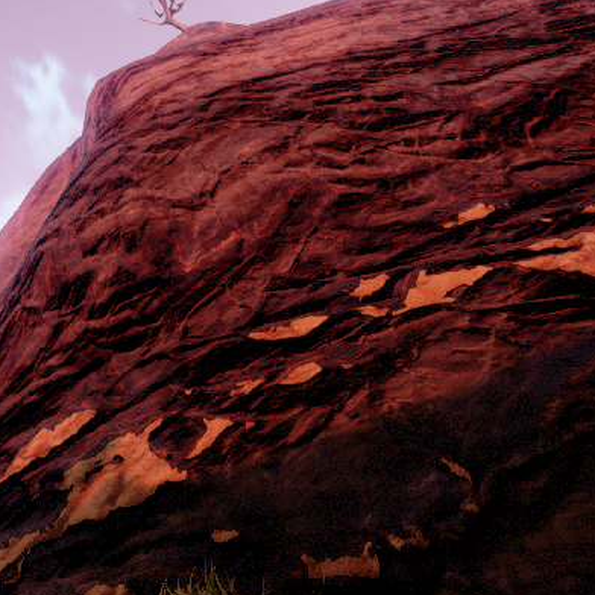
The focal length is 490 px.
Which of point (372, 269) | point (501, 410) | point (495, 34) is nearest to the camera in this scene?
point (501, 410)

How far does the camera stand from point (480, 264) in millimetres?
2598

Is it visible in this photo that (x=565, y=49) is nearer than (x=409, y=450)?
No

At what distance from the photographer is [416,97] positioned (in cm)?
486

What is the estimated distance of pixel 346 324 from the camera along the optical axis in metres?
2.55

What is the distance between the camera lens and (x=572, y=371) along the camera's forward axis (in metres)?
1.62

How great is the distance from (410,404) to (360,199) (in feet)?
8.12

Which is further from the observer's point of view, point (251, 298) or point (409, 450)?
point (251, 298)

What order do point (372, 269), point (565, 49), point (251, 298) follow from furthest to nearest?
point (565, 49), point (251, 298), point (372, 269)

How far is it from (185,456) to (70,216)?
4.39 meters

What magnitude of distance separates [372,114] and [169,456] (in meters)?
3.88

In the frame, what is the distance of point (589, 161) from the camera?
3441 millimetres

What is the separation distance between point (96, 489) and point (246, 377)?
827mm

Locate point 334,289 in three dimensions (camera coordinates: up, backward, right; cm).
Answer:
(6, -302, 21)

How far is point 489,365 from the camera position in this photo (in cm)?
182

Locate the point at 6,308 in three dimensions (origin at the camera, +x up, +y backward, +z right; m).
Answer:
(-0.14, -5.42, -3.43)

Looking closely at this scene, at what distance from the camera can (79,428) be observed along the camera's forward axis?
2785 mm

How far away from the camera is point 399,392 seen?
6.19 feet

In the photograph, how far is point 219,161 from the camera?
4.86 metres

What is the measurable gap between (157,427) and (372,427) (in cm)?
114

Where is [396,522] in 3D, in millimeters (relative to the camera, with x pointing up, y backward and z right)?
(-573, -1383, 247)

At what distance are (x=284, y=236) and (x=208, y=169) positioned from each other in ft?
4.70

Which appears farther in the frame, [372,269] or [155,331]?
[155,331]
